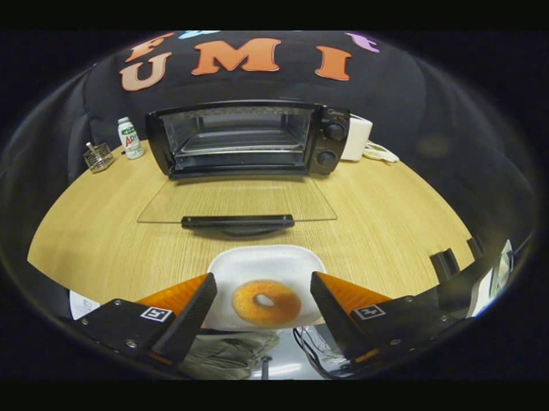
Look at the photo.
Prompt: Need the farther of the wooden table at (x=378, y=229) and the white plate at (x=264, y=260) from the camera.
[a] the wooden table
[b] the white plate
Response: a

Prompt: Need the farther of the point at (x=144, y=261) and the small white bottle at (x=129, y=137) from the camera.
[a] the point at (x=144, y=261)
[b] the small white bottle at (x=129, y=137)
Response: b

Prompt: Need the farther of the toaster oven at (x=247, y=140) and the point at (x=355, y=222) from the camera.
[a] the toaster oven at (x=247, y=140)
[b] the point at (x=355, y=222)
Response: a

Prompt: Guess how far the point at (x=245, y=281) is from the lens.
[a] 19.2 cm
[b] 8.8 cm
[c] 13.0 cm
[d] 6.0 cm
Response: a

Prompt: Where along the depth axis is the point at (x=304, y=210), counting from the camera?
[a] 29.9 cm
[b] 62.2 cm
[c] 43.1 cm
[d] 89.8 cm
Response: a

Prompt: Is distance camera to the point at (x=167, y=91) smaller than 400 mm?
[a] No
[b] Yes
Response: a

